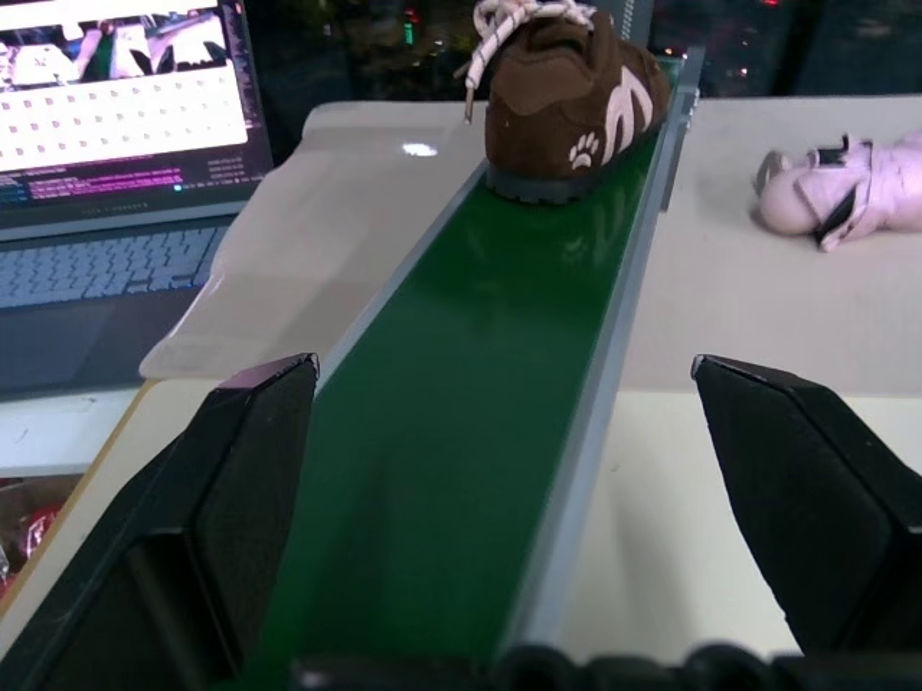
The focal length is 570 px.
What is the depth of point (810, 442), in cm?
7.3
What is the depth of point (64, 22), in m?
0.461
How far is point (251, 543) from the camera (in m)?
0.071
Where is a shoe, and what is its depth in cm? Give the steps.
Position in the image: (850, 190)
Opposite edges: (838, 147), (842, 241)
Span in the image = √((842 - 838)² + (241 - 147)²) = 94 px
Real span ≈ 5.9 cm
Depth = focal length × real span / span in the image = 570 × 5.9 / 94 = 35.8 cm
